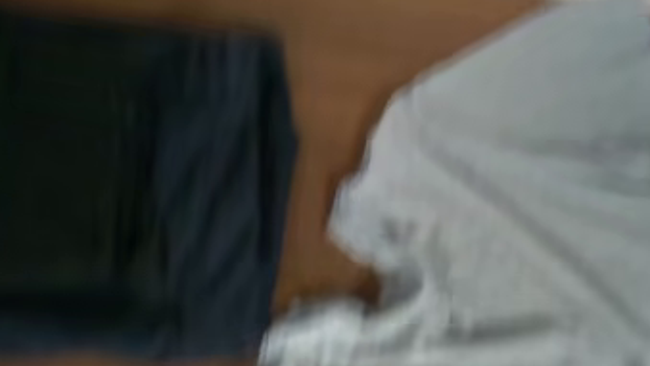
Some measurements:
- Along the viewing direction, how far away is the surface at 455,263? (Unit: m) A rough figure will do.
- Around 0.46 meters
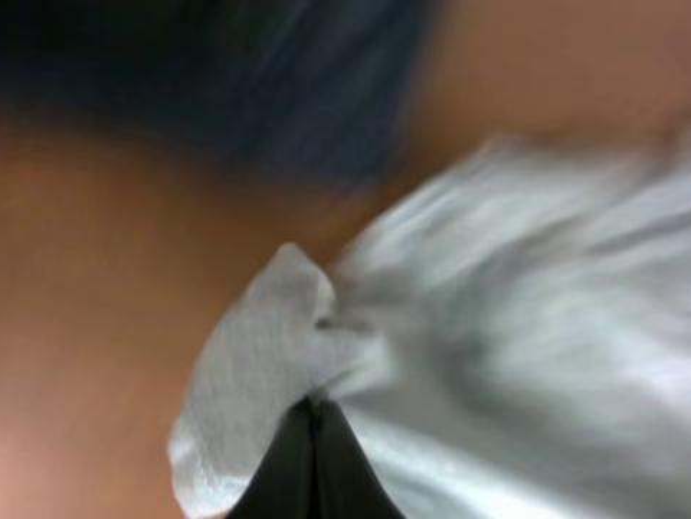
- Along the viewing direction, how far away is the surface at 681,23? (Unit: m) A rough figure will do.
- Around 0.31 meters
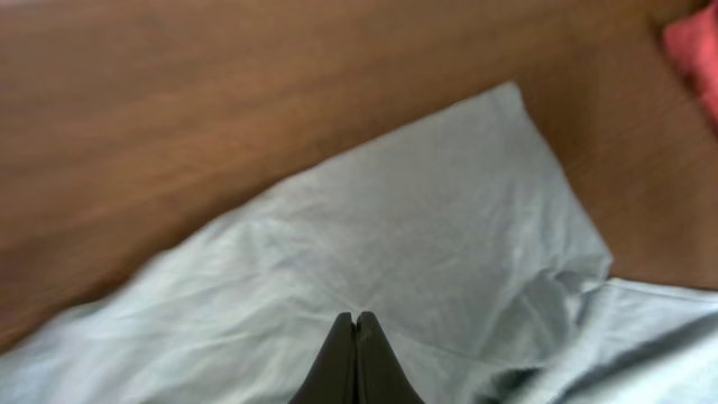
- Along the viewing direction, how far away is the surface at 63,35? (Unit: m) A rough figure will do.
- Around 0.22 meters
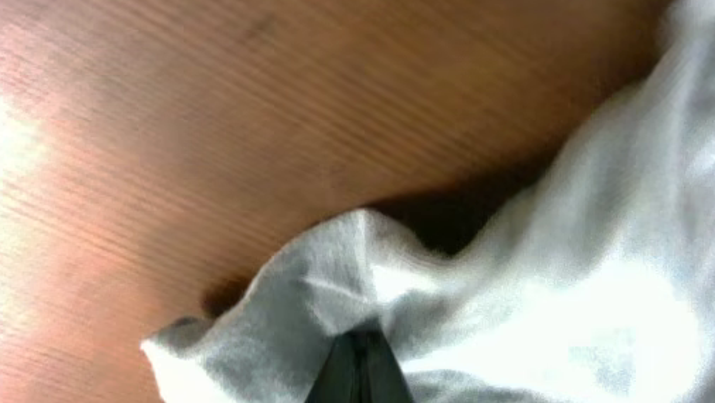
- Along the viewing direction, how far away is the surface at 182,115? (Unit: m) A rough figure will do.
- Around 0.07 meters
